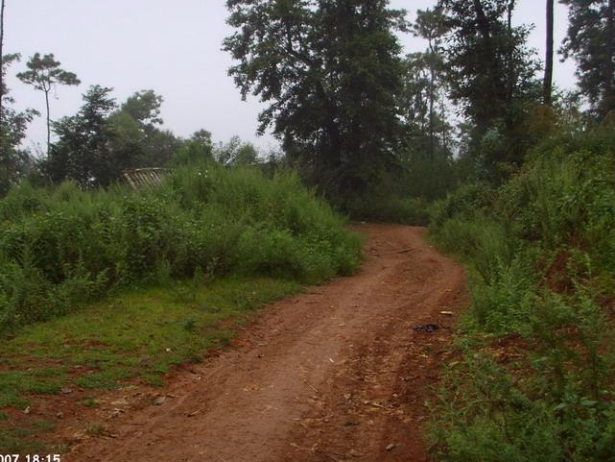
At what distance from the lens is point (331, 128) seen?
32.6 m

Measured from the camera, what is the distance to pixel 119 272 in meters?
9.87

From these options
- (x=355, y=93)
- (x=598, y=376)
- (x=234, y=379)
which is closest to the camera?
(x=598, y=376)

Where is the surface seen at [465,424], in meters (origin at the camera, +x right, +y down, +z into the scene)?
(1.02, 1.25, 3.85)

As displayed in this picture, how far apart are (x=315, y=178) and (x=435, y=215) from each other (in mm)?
10745

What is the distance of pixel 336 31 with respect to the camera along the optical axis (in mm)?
30833

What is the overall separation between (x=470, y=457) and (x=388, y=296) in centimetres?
759

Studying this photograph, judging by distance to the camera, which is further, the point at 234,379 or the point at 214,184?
the point at 214,184

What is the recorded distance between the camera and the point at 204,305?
9271mm

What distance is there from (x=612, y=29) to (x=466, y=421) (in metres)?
34.0

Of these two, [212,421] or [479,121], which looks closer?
[212,421]

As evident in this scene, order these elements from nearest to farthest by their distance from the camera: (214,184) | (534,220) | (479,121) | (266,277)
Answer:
(534,220)
(266,277)
(214,184)
(479,121)

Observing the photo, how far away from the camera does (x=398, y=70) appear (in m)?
30.5

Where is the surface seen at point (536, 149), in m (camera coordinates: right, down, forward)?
(6.07, -2.16, 15.83)

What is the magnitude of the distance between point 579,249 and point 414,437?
432cm

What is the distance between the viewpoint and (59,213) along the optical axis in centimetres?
1033

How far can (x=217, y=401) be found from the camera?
5779 mm

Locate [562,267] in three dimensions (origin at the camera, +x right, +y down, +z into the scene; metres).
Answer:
(3.44, 0.49, 8.06)

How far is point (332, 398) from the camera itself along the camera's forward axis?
590 centimetres

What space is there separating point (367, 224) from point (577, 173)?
2052cm

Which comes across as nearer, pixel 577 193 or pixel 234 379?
pixel 234 379

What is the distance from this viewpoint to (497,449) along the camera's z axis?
3478 millimetres

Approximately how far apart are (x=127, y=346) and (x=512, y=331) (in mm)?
4552
